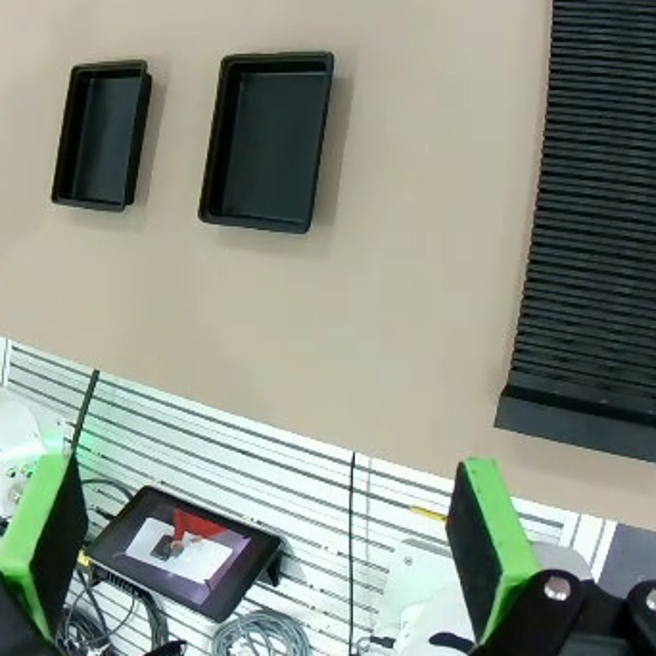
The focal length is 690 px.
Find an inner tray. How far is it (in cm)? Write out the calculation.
Position in the image: (267, 133)
Endpoints: (253, 227), (279, 54)
Span in the image = sqrt((279 - 253)^2 + (227 - 54)^2) = 175 px
Real span ≈ 19.0 cm
Distance from the camera = focal length * real span / span in the image = 690 * 19.0 / 175 = 74.9 cm
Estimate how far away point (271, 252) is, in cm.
73.7
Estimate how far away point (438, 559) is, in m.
0.75
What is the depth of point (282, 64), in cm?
71.8
